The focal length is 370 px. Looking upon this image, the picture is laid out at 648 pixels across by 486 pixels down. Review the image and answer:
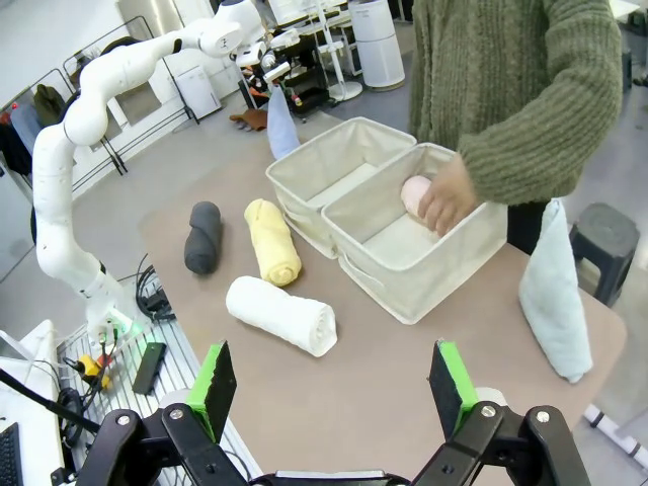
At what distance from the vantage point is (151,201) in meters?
3.03

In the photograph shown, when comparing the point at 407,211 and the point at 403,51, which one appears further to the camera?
the point at 403,51

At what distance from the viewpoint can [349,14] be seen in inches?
121.16

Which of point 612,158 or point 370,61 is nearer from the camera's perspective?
point 612,158

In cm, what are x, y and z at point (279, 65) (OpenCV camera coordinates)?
(-12.1, -50.7, 91.2)

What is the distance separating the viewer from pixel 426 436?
0.47 metres

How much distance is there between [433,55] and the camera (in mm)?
630

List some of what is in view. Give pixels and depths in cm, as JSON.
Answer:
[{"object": "pale grey-green cone towel", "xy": [557, 294], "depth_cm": 44.4}]

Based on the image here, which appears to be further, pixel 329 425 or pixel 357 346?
pixel 357 346

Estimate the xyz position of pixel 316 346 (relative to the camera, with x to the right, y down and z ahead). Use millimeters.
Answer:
(-13, 159, 602)

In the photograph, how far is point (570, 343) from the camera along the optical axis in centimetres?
44.0

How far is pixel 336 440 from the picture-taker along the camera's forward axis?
0.51 meters

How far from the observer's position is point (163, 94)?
386.7 centimetres

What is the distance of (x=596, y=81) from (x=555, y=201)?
0.587ft

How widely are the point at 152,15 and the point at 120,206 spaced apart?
2.26 m

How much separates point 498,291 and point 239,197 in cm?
71.6

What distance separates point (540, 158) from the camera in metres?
0.43

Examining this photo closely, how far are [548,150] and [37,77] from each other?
454.3cm
